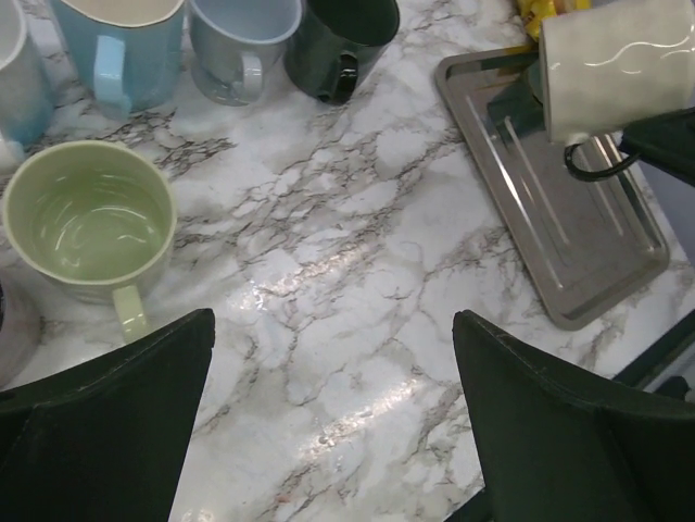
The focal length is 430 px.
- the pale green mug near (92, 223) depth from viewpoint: 315 millimeters
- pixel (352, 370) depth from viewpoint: 368 millimeters
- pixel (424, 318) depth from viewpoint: 410 millimeters
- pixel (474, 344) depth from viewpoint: 127 millimeters
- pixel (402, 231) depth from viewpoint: 425 millimeters
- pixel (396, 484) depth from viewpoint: 359 millimeters
